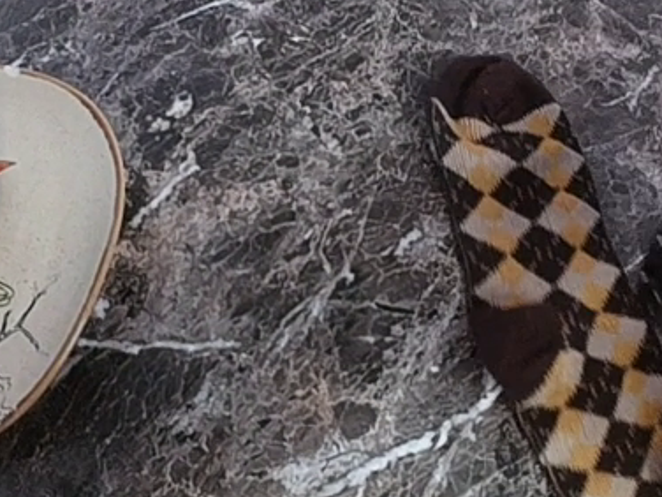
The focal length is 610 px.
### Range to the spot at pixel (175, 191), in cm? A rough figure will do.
Approximately 27cm.

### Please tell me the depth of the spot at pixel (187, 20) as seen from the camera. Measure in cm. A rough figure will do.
Approximately 32cm.

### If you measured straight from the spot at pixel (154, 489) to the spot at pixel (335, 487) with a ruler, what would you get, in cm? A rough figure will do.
Approximately 7cm.

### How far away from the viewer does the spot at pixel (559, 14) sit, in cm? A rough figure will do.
Approximately 33cm.

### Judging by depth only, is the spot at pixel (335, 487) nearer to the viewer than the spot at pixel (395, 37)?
Yes.

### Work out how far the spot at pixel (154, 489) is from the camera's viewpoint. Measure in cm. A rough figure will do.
Approximately 22cm.

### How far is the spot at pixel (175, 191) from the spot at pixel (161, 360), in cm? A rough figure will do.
Approximately 8cm.

